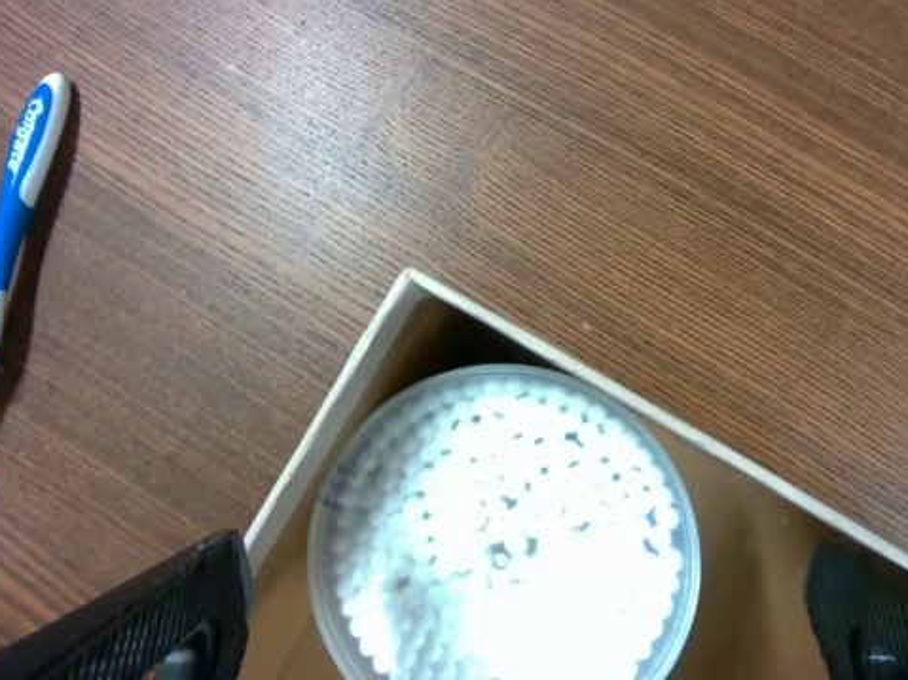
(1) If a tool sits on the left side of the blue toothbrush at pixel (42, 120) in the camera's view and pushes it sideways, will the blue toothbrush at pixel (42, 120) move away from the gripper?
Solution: No.
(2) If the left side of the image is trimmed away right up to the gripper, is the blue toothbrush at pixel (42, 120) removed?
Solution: Yes.
